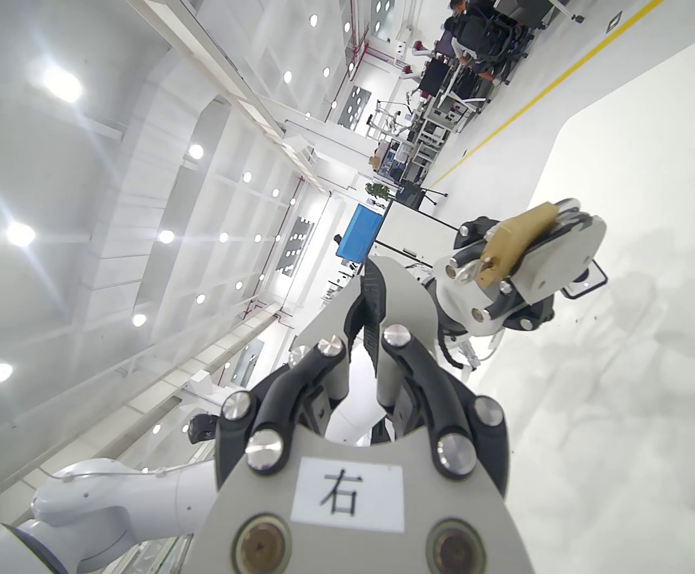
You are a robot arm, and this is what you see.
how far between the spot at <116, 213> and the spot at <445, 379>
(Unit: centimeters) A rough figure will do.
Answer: Approx. 367 centimeters.
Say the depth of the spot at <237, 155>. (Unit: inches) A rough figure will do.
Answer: Approx. 157 inches.
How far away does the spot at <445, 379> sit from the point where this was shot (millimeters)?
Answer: Approx. 74 millimeters.
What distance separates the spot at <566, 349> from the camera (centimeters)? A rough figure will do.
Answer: Approx. 28 centimeters.
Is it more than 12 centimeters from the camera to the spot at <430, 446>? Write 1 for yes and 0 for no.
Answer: 0
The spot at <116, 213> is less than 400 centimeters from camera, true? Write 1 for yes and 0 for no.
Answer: 1
